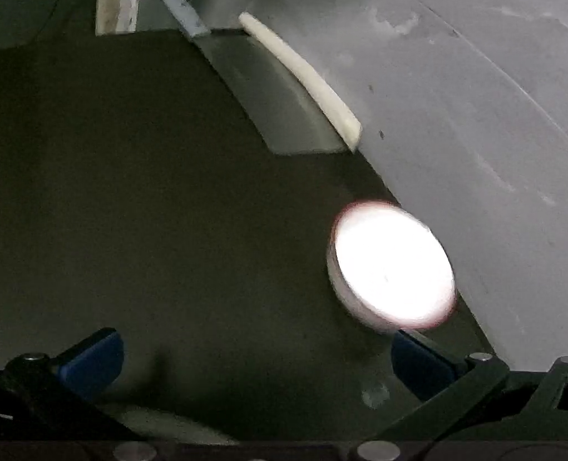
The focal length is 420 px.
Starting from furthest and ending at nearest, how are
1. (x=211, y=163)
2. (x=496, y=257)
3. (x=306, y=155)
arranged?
(x=306, y=155)
(x=211, y=163)
(x=496, y=257)

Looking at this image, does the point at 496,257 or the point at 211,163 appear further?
the point at 211,163

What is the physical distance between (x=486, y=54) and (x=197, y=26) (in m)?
0.29

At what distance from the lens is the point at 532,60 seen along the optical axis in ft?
0.70

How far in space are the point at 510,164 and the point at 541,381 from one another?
204 millimetres

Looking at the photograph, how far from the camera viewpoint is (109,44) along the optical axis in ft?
1.21

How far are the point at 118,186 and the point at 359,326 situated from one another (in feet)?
0.61

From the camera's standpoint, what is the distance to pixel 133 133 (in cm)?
30.5

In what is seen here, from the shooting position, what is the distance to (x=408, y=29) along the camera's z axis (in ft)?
0.96

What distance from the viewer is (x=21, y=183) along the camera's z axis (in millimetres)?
246

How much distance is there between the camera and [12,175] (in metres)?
0.25

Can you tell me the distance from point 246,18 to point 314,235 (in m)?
0.30

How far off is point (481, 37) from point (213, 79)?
9.55 inches

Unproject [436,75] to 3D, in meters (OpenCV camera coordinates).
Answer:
(0.116, -0.116, 0.285)

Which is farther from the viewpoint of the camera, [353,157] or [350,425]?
[353,157]

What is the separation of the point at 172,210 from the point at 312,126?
0.530ft

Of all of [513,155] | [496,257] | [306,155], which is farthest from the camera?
[306,155]

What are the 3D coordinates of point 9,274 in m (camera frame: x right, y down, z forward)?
(-0.162, 0.026, 0.208)

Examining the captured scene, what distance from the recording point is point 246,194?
0.30 metres

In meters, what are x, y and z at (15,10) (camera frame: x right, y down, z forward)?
(-0.637, -0.537, 0.750)

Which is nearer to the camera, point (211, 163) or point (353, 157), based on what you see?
point (211, 163)

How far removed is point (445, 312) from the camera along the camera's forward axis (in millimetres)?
243

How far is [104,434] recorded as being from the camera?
6.4 cm
